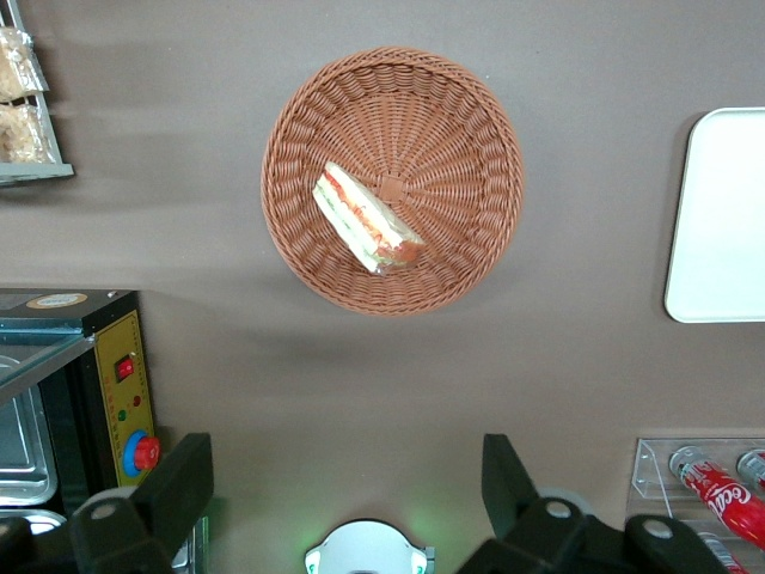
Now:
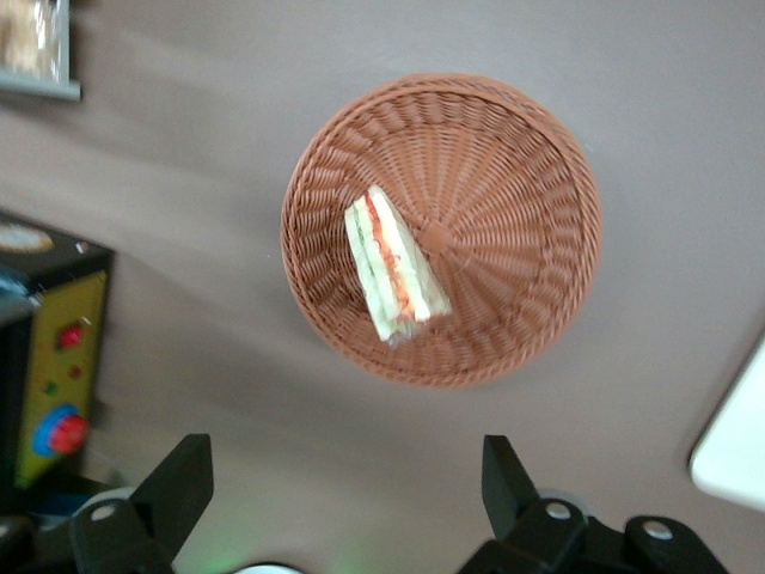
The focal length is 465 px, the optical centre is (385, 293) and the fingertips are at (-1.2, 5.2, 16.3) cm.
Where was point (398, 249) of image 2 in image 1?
[362, 201]
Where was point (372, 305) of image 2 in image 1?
[355, 249]
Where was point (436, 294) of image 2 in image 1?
[405, 229]
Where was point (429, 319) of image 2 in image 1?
[403, 244]
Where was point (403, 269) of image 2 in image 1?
[370, 213]
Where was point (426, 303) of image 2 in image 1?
[396, 232]
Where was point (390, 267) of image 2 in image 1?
[359, 216]
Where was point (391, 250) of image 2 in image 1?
[357, 204]
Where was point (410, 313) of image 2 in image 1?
[386, 243]
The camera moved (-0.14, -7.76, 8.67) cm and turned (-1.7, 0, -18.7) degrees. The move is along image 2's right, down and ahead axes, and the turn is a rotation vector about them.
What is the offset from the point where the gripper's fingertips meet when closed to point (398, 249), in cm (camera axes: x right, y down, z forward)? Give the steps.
In image 1: (362, 201)
Lens distortion: small
With the camera's turn undone = (362, 201) rotated by (1.7, 0, 18.7) degrees = (395, 184)
Parallax in y = 184 - 249 = -65 px
Pixels from centre = 184 - 293 = -109 px
Depth = (focal length * move down - pixels from centre * move ahead) / parallax = (465 * (-7.76) - (-109) * 8.67) / (-65) = (-3608.4 - (-945.03)) / (-65) = -2663.37 / (-65) = 41.0 cm
Right of the camera = (x - centre x) * depth / focal length = (398 - 385) * 41.0 / 465 = 1.1 cm
Down from the camera = (y - centre y) * depth / focal length = (249 - 293) * 41.0 / 465 = -3.9 cm
Offset = (right, down, depth) - fingertips = (1.1, -3.9, 41.0) - (-1.2, 5.2, 16.3) = (2.3, -9.1, 24.7) cm
Is that point where the fingertips would close? no
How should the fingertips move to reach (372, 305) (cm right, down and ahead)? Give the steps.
In image 1: (355, 249)
Lens distortion: small
With the camera's turn undone = (355, 249) rotated by (1.7, 0, 18.7) degrees = (373, 228)
Parallax in y = 228 - 305 = -77 px
Pixels from centre = 228 - 293 = -65 px
Depth = (focal length * move down - pixels from centre * move ahead) / parallax = (465 * (-7.76) - (-65) * 8.67) / (-77) = (-3608.4 - (-563.55)) / (-77) = -3044.85 / (-77) = 39.5 cm
Right of the camera = (x - centre x) * depth / focal length = (372 - 385) * 39.5 / 465 = -1.1 cm
Down from the camera = (y - centre y) * depth / focal length = (305 - 293) * 39.5 / 465 = 1.0 cm
Offset = (right, down, depth) - fingertips = (-1.1, 1.0, 39.5) - (-1.2, 5.2, 16.3) = (0.1, -4.2, 23.2) cm
Is that point where the fingertips would close? no
